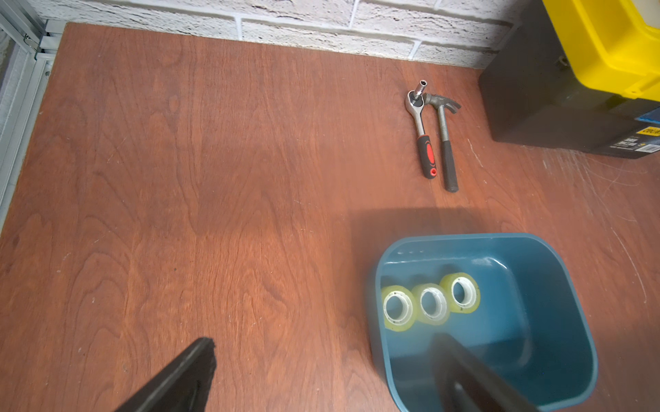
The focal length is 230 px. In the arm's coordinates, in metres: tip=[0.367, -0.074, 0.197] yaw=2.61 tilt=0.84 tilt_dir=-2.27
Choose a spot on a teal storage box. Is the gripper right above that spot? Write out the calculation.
Teal storage box: pixel (526, 332)
Going straight down, the gripper lands at: (297, 316)
Offset right in the picture ~ 0.303 m
Offset up in the picture ~ -0.022 m
Picture right, in the arm's axes = (cos(yaw), sin(yaw)) = (cos(2.61), sin(2.61)) = (-0.862, 0.507)
Picture up, in the arm's axes = (-sin(yaw), cos(yaw)) = (-0.507, -0.862)
Move = offset right * picture right + offset up * picture up = 0.303 * (-0.862, 0.507) + (-0.022) * (-0.507, -0.862) = (-0.250, 0.173) m
New position = tip + move = (0.367, -0.074) + (-0.250, 0.173) = (0.117, 0.099) m
Distance to move = sqrt((-0.250)**2 + 0.173**2) = 0.304 m
Lined up (within 0.02 m)? 0.304 >= 0.02, so no
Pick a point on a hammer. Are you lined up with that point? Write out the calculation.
Hammer: pixel (441, 102)
Going straight down, the gripper lands at: (297, 316)
Offset right in the picture ~ 0.233 m
Offset up in the picture ~ 0.317 m
Picture right, in the arm's axes = (cos(yaw), sin(yaw)) = (cos(2.61), sin(2.61)) = (-0.862, 0.507)
Picture up, in the arm's axes = (-sin(yaw), cos(yaw)) = (-0.507, -0.862)
Move = offset right * picture right + offset up * picture up = 0.233 * (-0.862, 0.507) + 0.317 * (-0.507, -0.862) = (-0.362, -0.155) m
New position = tip + move = (0.367, -0.074) + (-0.362, -0.155) = (0.005, -0.229) m
Distance to move = sqrt((-0.362)**2 + (-0.155)**2) = 0.394 m
Lined up (within 0.02 m)? 0.394 >= 0.02, so no
